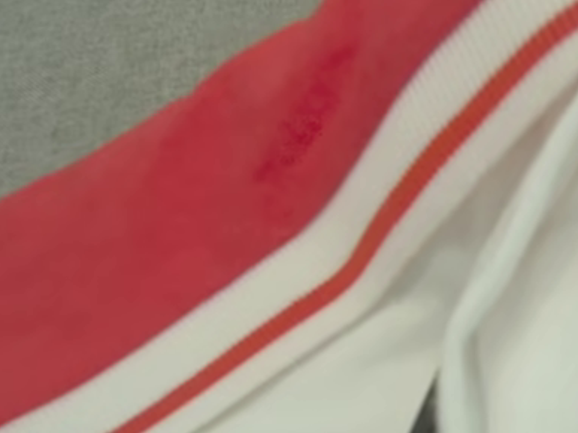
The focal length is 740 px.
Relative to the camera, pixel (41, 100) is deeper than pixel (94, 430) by 0.079 metres.
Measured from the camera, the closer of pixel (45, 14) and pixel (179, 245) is pixel (179, 245).
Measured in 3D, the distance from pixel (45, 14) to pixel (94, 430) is 0.143 metres.
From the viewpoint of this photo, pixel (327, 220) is 0.119 metres away.
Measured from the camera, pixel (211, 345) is 0.124 metres away.
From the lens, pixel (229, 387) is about 0.121 metres away.
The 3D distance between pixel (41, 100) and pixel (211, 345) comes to 0.107 metres.
